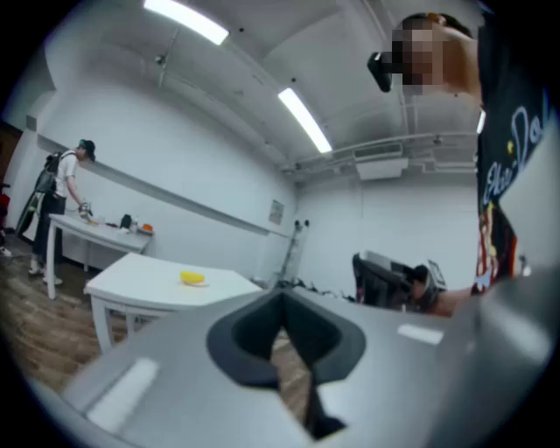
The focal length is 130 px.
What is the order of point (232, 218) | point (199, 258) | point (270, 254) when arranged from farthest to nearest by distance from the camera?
point (270, 254) → point (232, 218) → point (199, 258)

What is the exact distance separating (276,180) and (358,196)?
82.18 inches

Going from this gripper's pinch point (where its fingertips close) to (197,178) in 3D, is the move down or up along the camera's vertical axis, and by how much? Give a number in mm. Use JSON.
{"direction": "up", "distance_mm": 815}

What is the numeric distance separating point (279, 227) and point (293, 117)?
2.552 meters

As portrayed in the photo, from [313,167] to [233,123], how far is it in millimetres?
2051

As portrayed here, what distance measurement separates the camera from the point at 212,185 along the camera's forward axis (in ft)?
7.028

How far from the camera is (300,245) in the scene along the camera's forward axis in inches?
132.57

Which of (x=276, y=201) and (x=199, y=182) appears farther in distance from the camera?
(x=276, y=201)

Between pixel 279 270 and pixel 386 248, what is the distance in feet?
8.693

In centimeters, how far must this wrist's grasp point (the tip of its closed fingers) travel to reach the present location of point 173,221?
238.2

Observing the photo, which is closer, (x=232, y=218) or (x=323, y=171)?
(x=232, y=218)

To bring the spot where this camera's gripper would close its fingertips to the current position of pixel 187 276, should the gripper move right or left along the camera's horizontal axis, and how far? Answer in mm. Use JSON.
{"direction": "left", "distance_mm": 494}

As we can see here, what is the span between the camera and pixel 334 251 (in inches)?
114.22

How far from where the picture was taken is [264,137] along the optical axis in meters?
2.357

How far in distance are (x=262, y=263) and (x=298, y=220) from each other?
1.578 meters

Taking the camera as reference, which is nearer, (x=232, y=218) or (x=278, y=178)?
(x=232, y=218)

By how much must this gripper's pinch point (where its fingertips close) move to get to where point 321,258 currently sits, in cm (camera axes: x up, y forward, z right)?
(-79.6, 292.7, 95.3)

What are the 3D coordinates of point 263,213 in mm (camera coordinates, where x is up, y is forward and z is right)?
(241, 3081, -417)

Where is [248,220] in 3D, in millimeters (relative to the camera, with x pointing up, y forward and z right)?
(69, 2780, -698)

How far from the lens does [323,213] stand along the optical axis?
3367 mm

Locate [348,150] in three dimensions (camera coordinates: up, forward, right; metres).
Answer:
(1.609, 2.535, 1.491)

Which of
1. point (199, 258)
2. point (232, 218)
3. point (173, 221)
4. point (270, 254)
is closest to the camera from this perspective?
point (173, 221)

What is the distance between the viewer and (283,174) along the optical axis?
3.558m

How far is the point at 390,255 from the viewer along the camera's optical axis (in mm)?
2160

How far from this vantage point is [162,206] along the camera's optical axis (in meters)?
1.615

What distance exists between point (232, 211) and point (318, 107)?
2488 millimetres

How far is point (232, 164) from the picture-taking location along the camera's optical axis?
2404mm
